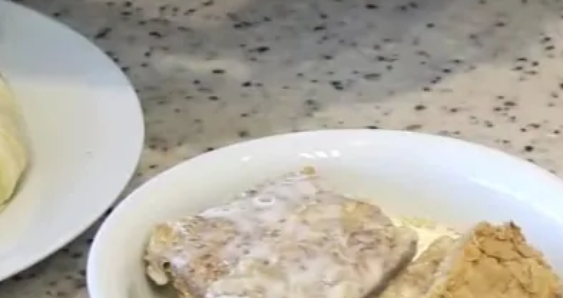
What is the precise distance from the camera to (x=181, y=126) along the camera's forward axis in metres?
0.92

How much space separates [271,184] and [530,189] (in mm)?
126

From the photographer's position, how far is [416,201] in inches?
30.3

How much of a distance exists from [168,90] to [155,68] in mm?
34

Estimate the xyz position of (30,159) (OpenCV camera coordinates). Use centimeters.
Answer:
(-14, 1, 86)

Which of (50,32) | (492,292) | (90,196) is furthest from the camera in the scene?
(50,32)

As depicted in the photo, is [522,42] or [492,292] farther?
[522,42]

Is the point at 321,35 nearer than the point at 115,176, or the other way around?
the point at 115,176

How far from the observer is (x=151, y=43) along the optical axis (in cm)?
102

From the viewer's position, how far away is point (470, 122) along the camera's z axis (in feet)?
2.98

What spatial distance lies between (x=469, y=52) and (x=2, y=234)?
13.7 inches

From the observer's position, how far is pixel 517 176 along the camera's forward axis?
74 cm

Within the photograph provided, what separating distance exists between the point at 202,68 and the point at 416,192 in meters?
0.26

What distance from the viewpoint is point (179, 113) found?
933 mm

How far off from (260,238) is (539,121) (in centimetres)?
27

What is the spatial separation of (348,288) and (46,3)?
1.57 feet

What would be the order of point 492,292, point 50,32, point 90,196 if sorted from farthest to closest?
point 50,32 > point 90,196 > point 492,292

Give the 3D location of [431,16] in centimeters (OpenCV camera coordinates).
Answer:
(10, -9, 103)

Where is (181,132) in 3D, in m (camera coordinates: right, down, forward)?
(-0.06, -0.01, 0.91)

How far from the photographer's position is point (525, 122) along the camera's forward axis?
2.96ft

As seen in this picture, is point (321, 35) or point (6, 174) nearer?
point (6, 174)

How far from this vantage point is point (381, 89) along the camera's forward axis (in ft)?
3.10

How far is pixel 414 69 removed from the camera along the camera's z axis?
3.17 ft
